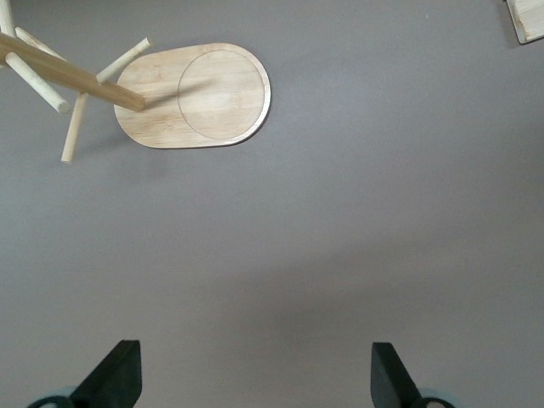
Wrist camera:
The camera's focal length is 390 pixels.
sideways and up-down end effector shift to the wooden peg at column 38, row 84 (millimetres; use signs: + is left and down): [166, -137]
the wooden peg at column 38, row 84 camera depth (millimetres): 280
